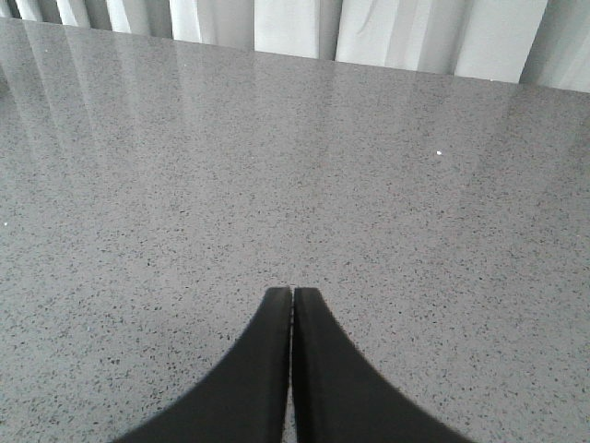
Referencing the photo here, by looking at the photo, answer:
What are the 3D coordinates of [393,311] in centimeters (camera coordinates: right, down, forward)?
(8.5, 8.4, 38.2)

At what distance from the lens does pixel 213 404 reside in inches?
2.55

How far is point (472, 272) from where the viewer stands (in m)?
0.416

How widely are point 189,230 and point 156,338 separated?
0.116 metres

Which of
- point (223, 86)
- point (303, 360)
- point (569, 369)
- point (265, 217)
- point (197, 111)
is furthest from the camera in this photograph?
point (223, 86)

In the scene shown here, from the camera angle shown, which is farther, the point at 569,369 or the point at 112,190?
the point at 112,190

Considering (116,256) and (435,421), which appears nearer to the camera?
(435,421)

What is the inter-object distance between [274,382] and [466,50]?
2.297ft

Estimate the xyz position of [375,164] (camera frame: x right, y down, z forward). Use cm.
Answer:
(9.7, -5.3, 52.5)

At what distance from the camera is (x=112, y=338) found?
35.2 cm

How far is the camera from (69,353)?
342 millimetres

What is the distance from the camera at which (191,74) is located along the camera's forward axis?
659 mm

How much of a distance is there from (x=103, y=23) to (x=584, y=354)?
0.803m

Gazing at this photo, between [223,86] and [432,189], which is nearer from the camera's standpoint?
[432,189]

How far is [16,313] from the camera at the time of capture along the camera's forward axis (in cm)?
36.4

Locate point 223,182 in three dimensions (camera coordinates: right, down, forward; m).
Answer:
(-0.074, -0.031, 0.491)

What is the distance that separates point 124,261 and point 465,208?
0.342 m

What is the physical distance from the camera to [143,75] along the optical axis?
25.63 inches

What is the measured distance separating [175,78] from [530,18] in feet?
1.617

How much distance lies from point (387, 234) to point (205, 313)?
0.191 m

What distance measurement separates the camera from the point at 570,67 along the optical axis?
2.149 feet

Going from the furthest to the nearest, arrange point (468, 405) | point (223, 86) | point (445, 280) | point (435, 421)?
point (223, 86) > point (445, 280) > point (468, 405) > point (435, 421)

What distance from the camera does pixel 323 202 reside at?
0.475 m
